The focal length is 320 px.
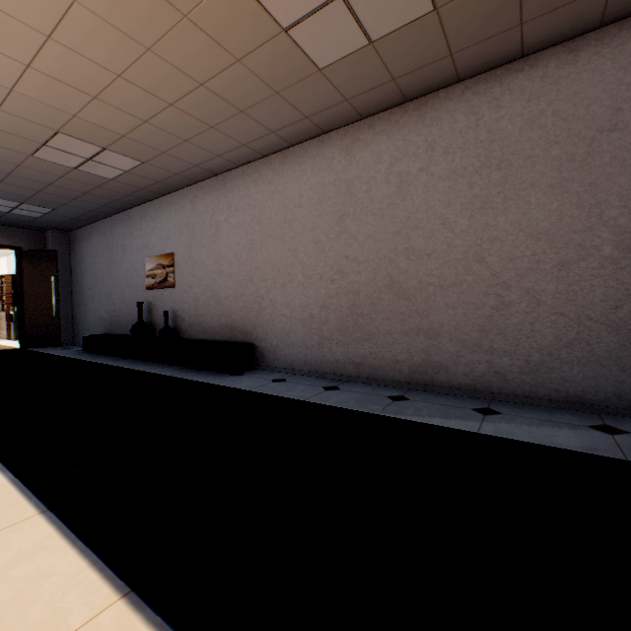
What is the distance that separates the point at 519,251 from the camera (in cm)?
279

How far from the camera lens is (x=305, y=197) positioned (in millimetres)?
4059

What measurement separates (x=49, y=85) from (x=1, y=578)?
3828 millimetres

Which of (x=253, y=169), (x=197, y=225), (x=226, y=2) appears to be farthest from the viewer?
(x=197, y=225)

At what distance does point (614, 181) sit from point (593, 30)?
1.20 m

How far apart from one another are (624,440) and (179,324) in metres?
5.79

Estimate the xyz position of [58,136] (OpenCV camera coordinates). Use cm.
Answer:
(-309, -215, 379)

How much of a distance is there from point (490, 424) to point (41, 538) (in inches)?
103

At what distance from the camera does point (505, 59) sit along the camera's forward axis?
274 centimetres

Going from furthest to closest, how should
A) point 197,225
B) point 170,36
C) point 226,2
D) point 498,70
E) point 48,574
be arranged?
point 197,225 → point 498,70 → point 170,36 → point 226,2 → point 48,574

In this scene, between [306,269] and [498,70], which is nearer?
[498,70]

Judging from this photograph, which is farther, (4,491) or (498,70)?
(498,70)

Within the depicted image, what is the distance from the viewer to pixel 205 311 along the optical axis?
5.27 metres

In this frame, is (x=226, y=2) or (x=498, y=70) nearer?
(x=226, y=2)

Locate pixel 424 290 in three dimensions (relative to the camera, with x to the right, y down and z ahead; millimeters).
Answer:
(1125, -260, 3258)

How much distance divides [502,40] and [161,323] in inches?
242

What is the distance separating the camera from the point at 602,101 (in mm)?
2449

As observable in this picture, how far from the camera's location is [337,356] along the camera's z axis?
12.7 feet

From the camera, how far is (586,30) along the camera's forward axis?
2455mm

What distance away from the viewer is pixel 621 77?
2.39 metres

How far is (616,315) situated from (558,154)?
1380 millimetres

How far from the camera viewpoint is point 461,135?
301 cm

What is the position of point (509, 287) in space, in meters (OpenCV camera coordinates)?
(1.74, -0.25, 2.84)
